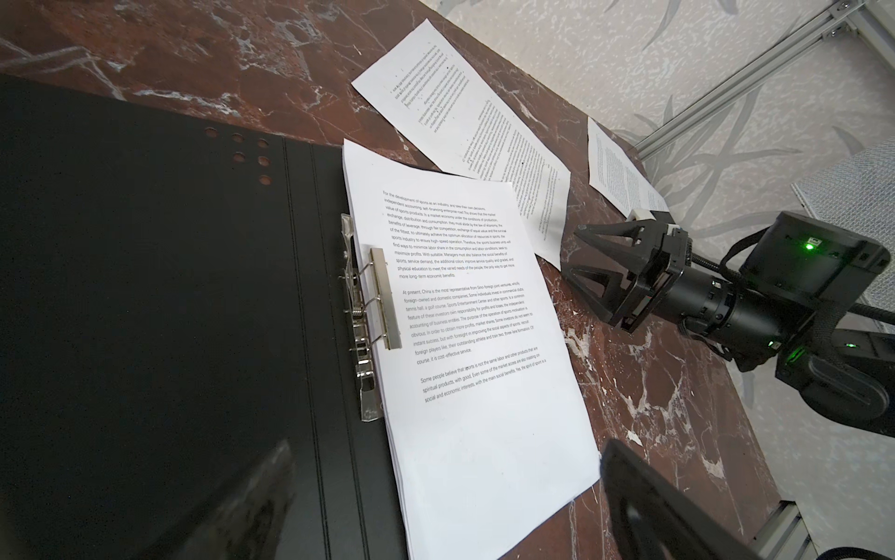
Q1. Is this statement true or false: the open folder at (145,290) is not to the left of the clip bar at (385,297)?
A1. false

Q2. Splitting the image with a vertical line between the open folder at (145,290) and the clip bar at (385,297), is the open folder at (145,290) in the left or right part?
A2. left

